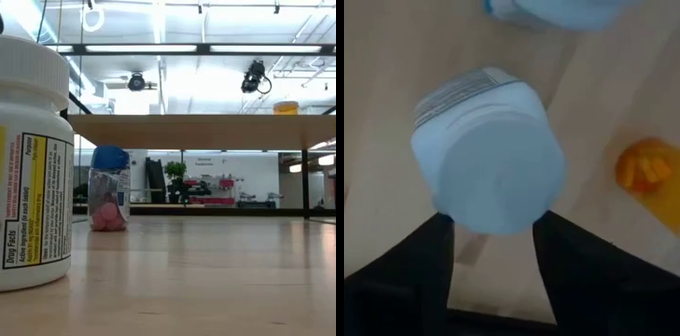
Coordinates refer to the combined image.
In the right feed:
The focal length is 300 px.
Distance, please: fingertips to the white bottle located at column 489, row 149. 3.2 cm
